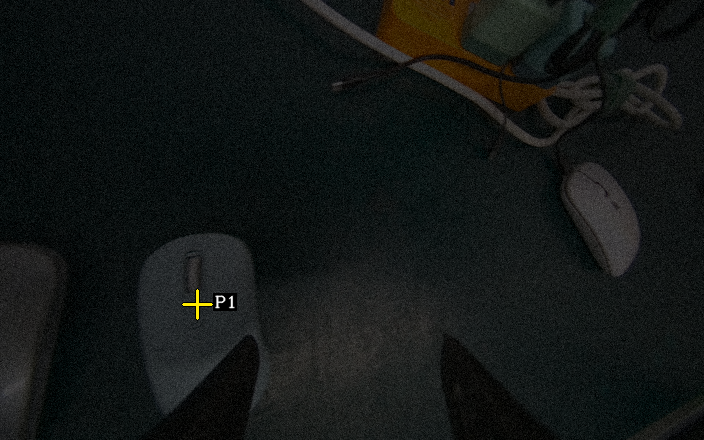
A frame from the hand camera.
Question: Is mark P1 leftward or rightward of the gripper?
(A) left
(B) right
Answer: (A) left

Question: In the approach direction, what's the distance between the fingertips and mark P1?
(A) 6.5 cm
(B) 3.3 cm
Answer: (B) 3.3 cm

